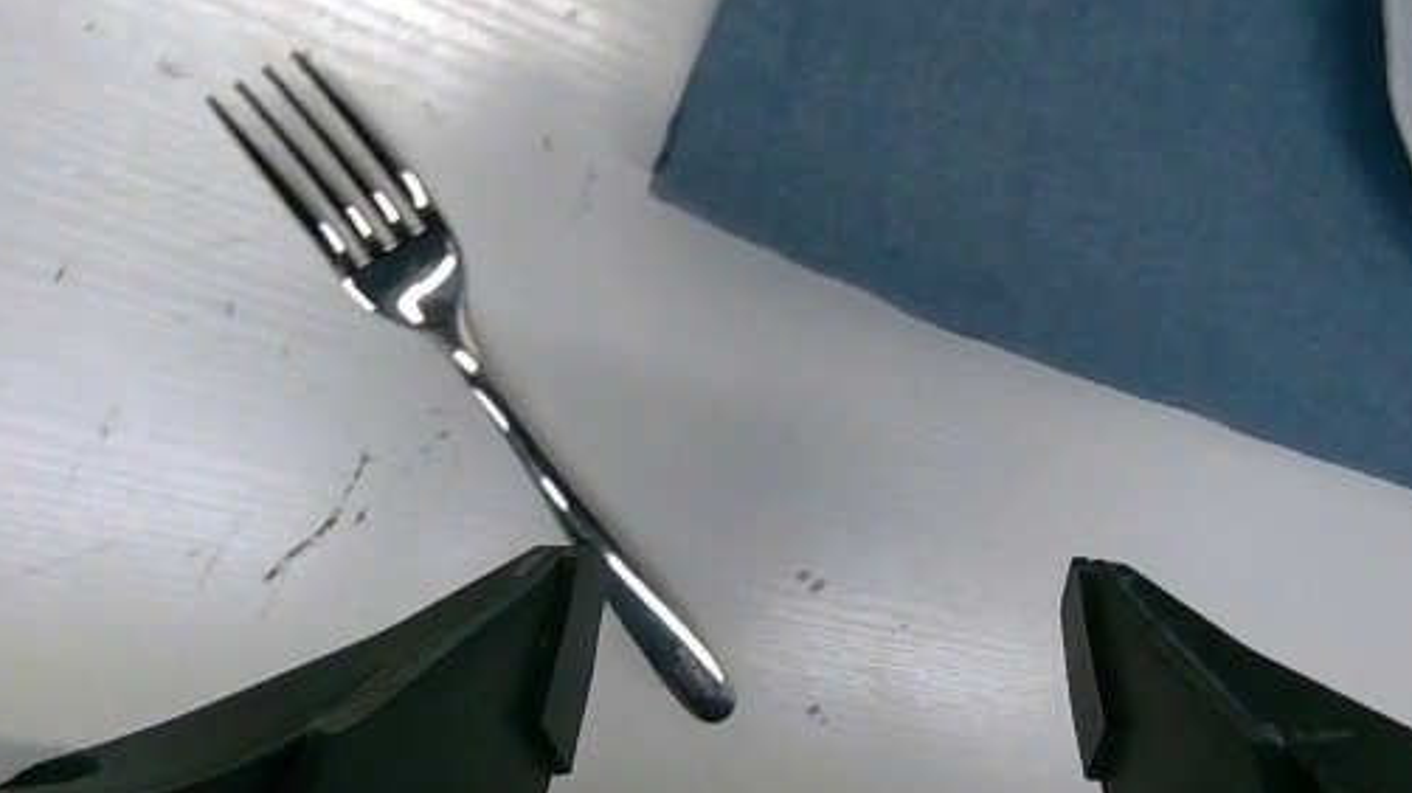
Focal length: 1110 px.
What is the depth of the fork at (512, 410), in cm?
26.8
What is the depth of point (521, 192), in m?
0.253
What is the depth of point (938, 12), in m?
0.264
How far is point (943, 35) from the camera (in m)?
0.266
